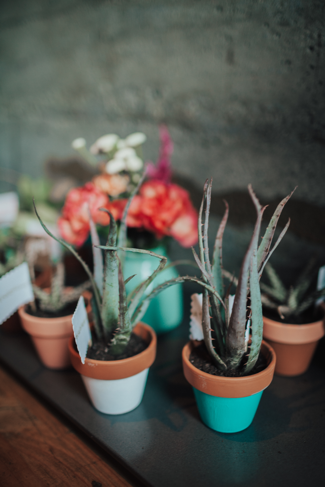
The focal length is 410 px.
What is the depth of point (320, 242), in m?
0.478
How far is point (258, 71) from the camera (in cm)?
48.3
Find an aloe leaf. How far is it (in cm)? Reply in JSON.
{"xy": [242, 297], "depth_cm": 31.6}
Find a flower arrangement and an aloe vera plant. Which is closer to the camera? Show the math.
Flower arrangement: at (119, 185), depth: about 46.3 cm
Aloe vera plant: at (247, 292), depth: about 35.4 cm
Depths: 35.4 < 46.3
Closer to the camera: aloe vera plant
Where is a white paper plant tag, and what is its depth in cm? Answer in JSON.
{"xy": [81, 329], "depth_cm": 36.4}
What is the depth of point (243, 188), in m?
0.534
